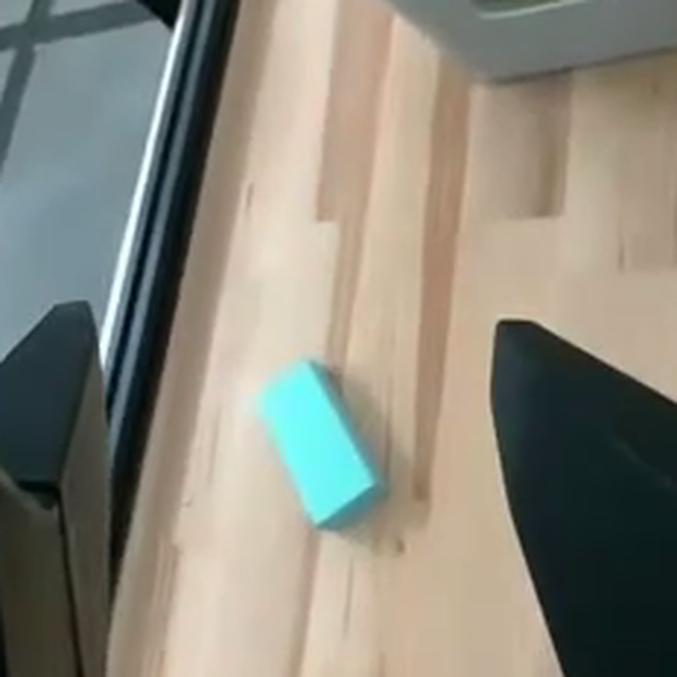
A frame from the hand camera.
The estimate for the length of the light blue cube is 0.063 m.
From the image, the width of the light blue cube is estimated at 0.030 m.
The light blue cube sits 0.374 m from the camera.
